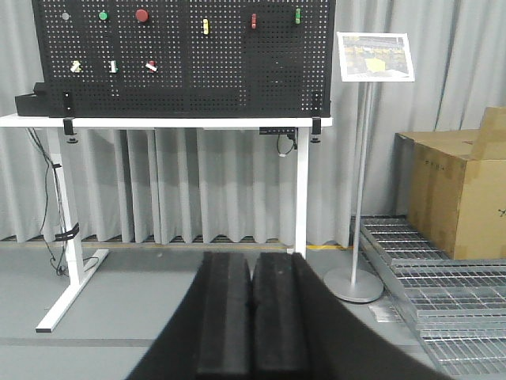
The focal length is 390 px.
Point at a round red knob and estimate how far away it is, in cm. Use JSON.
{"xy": [141, 15], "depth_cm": 127.2}
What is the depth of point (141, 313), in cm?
167.4
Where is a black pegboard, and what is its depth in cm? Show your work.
Pixel: (239, 70)
Edges: (41, 58), (331, 58)
Apparent size = 331 - 41 = 290 px
Real size ~ 98.0 cm
Distance from the camera = focal length * real size / apparent size = 390 * 98.0 / 290 = 131.8 cm
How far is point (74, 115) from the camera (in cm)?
139.4
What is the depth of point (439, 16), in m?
2.054
